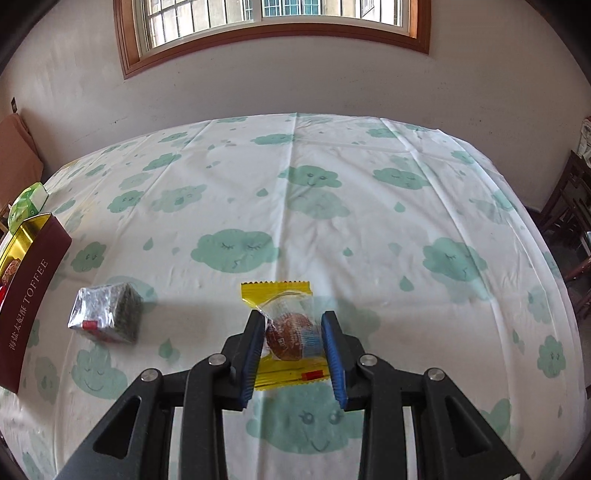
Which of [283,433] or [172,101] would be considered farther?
[172,101]

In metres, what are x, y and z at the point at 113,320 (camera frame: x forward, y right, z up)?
(0.103, -0.114, -0.048)

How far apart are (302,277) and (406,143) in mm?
303

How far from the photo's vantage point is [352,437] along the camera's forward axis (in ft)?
0.277

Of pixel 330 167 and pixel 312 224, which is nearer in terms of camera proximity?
pixel 312 224

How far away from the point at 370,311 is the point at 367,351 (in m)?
0.027

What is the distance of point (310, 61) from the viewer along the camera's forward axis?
78.4 cm

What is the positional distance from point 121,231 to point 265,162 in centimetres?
18.8

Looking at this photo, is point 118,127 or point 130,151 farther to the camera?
point 118,127

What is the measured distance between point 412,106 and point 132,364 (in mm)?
1247

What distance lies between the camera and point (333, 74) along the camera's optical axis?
0.816m

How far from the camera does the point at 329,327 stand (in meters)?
0.095

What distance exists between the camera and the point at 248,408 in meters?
0.098

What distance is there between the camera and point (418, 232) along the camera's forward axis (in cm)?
18.3

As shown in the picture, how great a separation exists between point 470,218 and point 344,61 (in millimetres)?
951

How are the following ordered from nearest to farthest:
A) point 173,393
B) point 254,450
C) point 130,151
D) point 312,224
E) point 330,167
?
point 173,393 → point 254,450 → point 312,224 → point 330,167 → point 130,151

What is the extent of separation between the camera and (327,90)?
876 millimetres

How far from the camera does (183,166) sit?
0.906 feet

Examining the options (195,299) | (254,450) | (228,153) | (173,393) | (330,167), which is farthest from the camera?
(228,153)

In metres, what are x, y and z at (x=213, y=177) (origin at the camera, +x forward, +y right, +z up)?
(0.249, -0.095, 0.074)

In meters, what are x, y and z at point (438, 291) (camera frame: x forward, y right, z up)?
(0.143, 0.107, -0.036)

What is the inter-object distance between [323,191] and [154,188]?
20.8 cm

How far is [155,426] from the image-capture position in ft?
0.131
